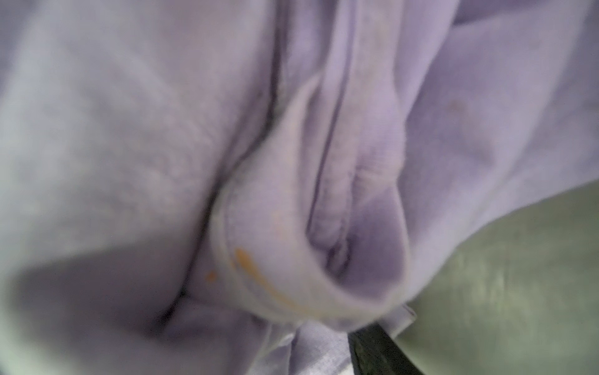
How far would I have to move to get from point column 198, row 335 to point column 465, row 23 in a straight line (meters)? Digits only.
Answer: 0.120
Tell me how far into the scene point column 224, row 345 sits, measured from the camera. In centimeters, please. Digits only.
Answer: 6.6
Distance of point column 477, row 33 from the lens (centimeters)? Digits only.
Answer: 6.2
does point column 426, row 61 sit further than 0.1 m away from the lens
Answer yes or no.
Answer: no
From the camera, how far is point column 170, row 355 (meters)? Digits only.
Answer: 0.060
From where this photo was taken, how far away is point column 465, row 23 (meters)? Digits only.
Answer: 0.063
